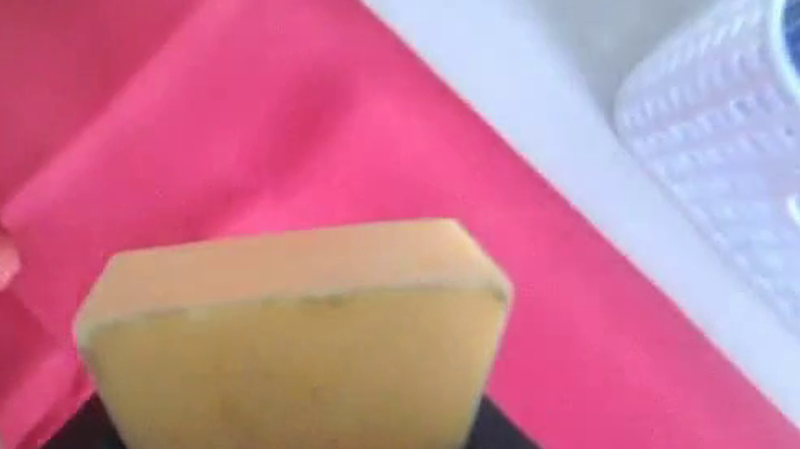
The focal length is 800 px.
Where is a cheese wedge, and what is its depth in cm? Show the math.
Location: (291, 381)
Opposite edges: (115, 421), (472, 421)
Apparent size = 472 - 115 = 357 px
Real size ~ 3.8 cm
Depth = focal length * real size / apparent size = 800 * 3.8 / 357 = 8.5 cm
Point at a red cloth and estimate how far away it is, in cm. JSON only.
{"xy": [102, 41], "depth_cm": 23.0}
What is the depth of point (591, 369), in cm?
22.9
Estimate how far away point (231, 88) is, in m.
0.23
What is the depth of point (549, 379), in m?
0.23
